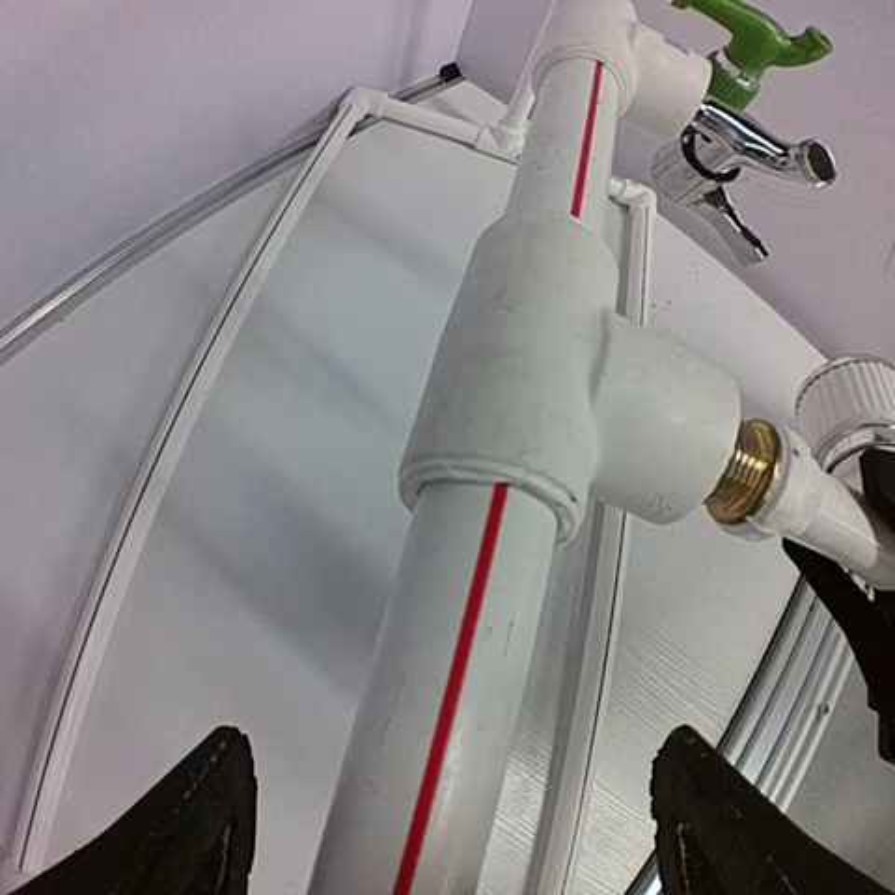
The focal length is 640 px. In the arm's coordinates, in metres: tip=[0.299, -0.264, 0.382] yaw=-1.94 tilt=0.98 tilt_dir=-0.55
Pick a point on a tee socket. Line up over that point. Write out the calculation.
Tee socket: pixel (571, 375)
Spot straight below the gripper: (462, 759)
Gap right in the image ≈ 0.015 m
Gap up in the image ≈ 0.064 m
Image right, in the arm's axes = (cos(yaw), sin(yaw)) = (cos(-1.94), sin(-1.94)) = (-0.361, -0.933)
Image up, in the arm's axes = (-sin(yaw), cos(yaw)) = (0.933, -0.361)
Move = gap right * image right + gap up * image up = 0.015 * (-0.361, -0.933) + 0.064 * (0.933, -0.361) = (0.054, -0.037) m
New position = tip + move = (0.299, -0.264) + (0.054, -0.037) = (0.353, -0.301) m
Distance to move = sqrt(0.054^2 + (-0.037)^2) = 0.065 m
Lined up before the move (within 0.02 m)? 0.065 >= 0.02, so no
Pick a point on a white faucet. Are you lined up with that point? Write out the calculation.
White faucet: pixel (825, 506)
Spot straight below the gripper: (462, 759)
Gap right in the image ≈ 0.083 m
Gap up in the image ≈ 0.048 m
Image right, in the arm's axes = (cos(yaw), sin(yaw)) = (cos(-1.94), sin(-1.94)) = (-0.361, -0.933)
Image up, in the arm's axes = (-sin(yaw), cos(yaw)) = (0.933, -0.361)
Move = gap right * image right + gap up * image up = 0.083 * (-0.361, -0.933) + 0.048 * (0.933, -0.361) = (0.015, -0.095) m
New position = tip + move = (0.299, -0.264) + (0.015, -0.095) = (0.314, -0.359) m
Distance to move = sqrt(0.015^2 + (-0.095)^2) = 0.096 m
Lined up (within 0.02 m)? 0.096 >= 0.02, so no
